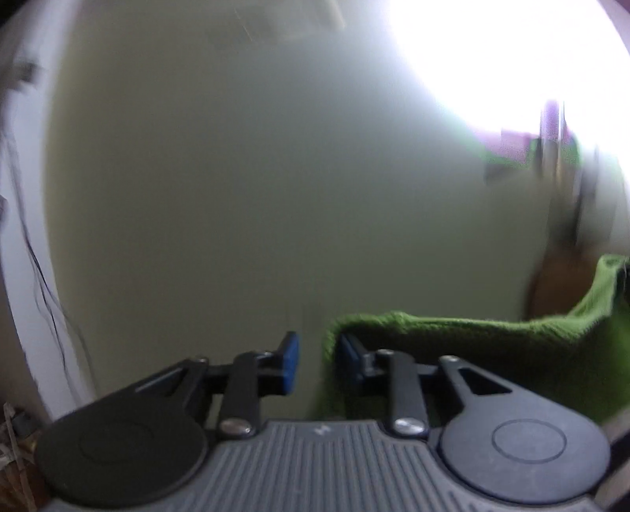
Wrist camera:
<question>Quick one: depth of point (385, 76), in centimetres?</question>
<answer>36.5cm.</answer>
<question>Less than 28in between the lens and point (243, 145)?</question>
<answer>Yep.</answer>
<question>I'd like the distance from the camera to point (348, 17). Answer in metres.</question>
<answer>0.346m.</answer>
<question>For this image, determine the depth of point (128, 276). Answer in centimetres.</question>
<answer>42.8cm.</answer>
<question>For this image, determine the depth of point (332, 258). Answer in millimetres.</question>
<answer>414mm.</answer>
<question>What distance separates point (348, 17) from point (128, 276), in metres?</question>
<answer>0.567m.</answer>
